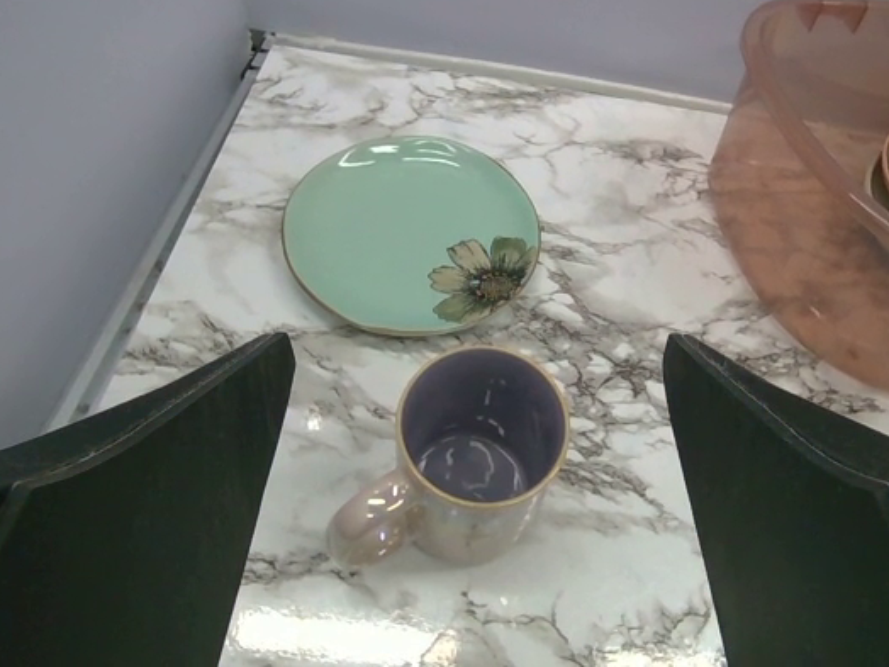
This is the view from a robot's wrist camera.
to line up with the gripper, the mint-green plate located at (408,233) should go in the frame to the right.
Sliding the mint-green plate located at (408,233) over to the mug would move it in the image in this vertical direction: down.
